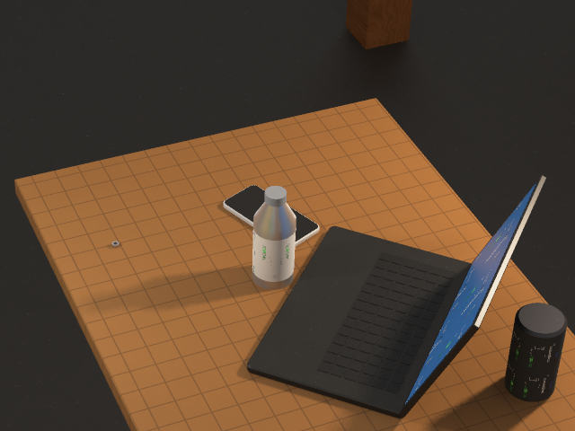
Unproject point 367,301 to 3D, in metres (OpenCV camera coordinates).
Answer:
(0.110, 0.119, 2.146)

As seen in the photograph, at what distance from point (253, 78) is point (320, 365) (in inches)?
91.76

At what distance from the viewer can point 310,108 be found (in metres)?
4.194

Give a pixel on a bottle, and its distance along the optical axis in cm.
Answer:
(274, 241), 212.2 cm

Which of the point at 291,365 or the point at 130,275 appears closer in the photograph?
the point at 291,365

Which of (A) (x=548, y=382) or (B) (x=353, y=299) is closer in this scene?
(A) (x=548, y=382)

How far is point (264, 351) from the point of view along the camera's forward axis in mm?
2063

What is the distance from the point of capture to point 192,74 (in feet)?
14.123

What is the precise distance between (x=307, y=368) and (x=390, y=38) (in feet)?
8.253

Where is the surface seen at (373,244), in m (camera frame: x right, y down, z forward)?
(0.124, 0.042, 2.244)

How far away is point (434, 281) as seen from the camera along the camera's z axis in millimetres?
2184

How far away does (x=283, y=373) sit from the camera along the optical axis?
2.032 meters

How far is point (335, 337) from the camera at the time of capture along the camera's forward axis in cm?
208.8

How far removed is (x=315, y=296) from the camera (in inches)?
84.71

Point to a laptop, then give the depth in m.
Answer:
(383,315), 2.124 m

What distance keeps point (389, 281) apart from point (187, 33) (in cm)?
240.8

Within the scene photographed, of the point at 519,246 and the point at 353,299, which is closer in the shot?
the point at 353,299

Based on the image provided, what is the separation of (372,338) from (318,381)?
112 mm

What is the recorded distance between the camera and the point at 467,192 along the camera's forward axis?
392.4cm
